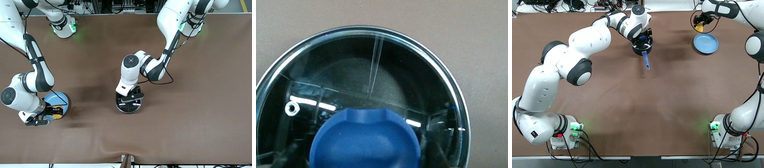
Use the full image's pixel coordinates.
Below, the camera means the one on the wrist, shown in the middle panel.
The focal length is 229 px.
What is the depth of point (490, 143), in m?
0.273
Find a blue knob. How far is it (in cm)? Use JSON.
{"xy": [364, 157], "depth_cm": 12.9}
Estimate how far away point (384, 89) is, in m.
0.254
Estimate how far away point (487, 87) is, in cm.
27.7
